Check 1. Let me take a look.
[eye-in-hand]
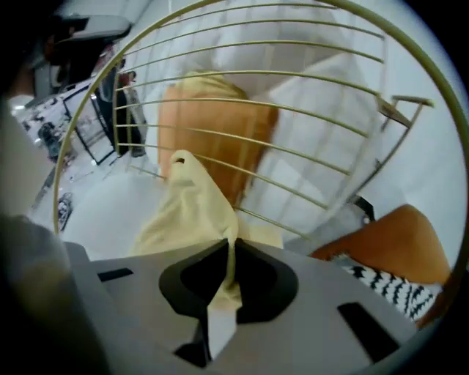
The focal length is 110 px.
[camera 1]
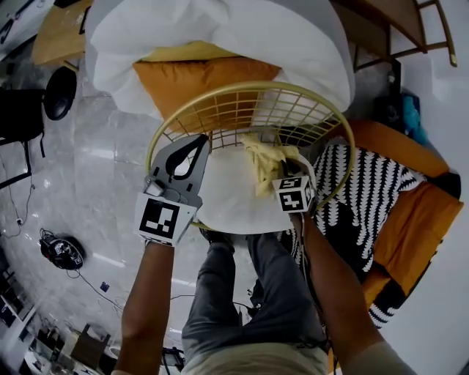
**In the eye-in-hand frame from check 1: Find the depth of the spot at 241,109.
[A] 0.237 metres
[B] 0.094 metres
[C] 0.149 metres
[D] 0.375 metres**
A

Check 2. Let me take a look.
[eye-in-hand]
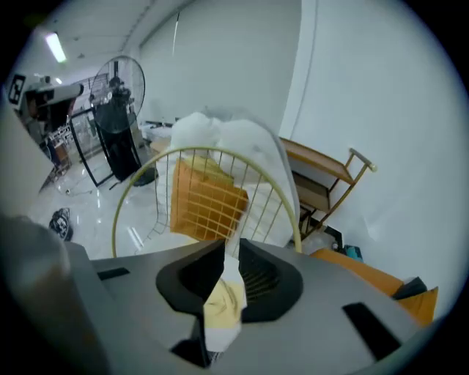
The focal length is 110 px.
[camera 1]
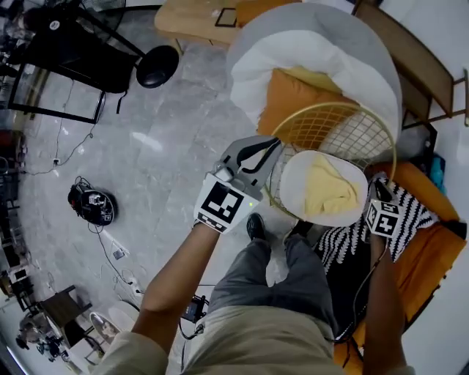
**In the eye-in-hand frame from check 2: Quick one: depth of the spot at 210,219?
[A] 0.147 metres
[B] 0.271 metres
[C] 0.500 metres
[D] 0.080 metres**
C

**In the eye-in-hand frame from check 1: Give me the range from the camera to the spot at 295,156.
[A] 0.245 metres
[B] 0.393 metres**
A

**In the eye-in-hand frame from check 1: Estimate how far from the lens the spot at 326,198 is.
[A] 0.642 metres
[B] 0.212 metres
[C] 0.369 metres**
B

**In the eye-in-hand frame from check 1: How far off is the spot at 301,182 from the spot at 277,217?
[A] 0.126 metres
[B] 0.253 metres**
A

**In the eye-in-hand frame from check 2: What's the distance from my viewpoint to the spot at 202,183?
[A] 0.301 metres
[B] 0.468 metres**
B

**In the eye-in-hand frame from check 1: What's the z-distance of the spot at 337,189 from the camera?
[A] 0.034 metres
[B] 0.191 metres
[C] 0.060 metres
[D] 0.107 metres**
B

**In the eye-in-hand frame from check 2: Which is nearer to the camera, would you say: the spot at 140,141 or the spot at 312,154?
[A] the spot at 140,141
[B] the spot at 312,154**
B

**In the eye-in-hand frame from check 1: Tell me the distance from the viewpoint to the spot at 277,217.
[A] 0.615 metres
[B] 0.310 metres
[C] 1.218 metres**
B

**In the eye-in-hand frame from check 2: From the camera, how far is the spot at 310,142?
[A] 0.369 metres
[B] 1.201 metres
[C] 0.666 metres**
C

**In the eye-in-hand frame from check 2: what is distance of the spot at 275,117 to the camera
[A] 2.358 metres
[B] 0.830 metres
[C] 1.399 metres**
B

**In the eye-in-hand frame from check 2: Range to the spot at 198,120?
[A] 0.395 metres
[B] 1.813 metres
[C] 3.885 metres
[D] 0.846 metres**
A

